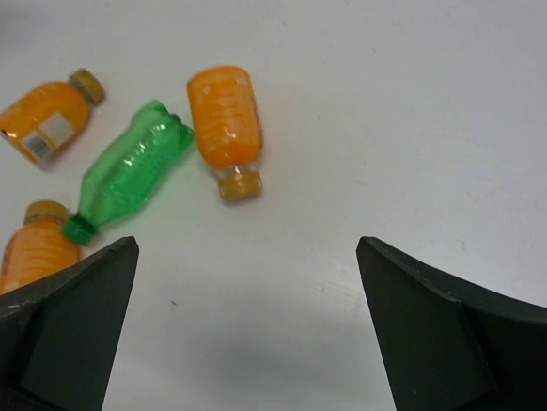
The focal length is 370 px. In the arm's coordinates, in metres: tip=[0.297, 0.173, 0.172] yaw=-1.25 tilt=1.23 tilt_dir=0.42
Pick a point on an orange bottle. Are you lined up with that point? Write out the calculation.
Orange bottle: at (220, 91)
Where the gripper would land if it went straight down: (307, 290)
Gap right in the image ≈ -0.058 m
Gap up in the image ≈ 0.170 m
Image right, in the arm's axes = (cos(yaw), sin(yaw)) = (cos(-1.25), sin(-1.25)) = (0.315, -0.949)
Image up, in the arm's axes = (-sin(yaw), cos(yaw)) = (0.949, 0.315)
Move = gap right * image right + gap up * image up = -0.058 * (0.315, -0.949) + 0.170 * (0.949, 0.315) = (0.143, 0.109) m
Goal = tip + move = (0.297, 0.173) + (0.143, 0.109) = (0.440, 0.282) m
Distance to move = sqrt(0.143^2 + 0.109^2) = 0.180 m
Lined up (within 0.02 m)? 0.180 >= 0.02, so no
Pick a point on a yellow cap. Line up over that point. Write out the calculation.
Yellow cap: at (242, 185)
Where the gripper would land if it went straight down: (307, 290)
Gap right in the image ≈ -0.048 m
Gap up in the image ≈ 0.091 m
Image right, in the arm's axes = (cos(yaw), sin(yaw)) = (cos(-1.25), sin(-1.25)) = (0.315, -0.949)
Image up, in the arm's axes = (-sin(yaw), cos(yaw)) = (0.949, 0.315)
Move = gap right * image right + gap up * image up = -0.048 * (0.315, -0.949) + 0.091 * (0.949, 0.315) = (0.071, 0.074) m
Goal = tip + move = (0.297, 0.173) + (0.071, 0.074) = (0.368, 0.247) m
Distance to move = sqrt(0.071^2 + 0.074^2) = 0.103 m
Lined up before the move (within 0.02 m)? 0.103 >= 0.02, so no
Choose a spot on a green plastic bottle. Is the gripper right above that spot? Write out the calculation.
Green plastic bottle: at (121, 180)
Where the gripper would land if it went straight down: (307, 290)
Gap right in the image ≈ -0.168 m
Gap up in the image ≈ 0.106 m
Image right, in the arm's axes = (cos(yaw), sin(yaw)) = (cos(-1.25), sin(-1.25)) = (0.315, -0.949)
Image up, in the arm's axes = (-sin(yaw), cos(yaw)) = (0.949, 0.315)
Move = gap right * image right + gap up * image up = -0.168 * (0.315, -0.949) + 0.106 * (0.949, 0.315) = (0.048, 0.193) m
Goal = tip + move = (0.297, 0.173) + (0.048, 0.193) = (0.345, 0.366) m
Distance to move = sqrt(0.048^2 + 0.193^2) = 0.199 m
Lined up (within 0.02 m)? 0.199 >= 0.02, so no
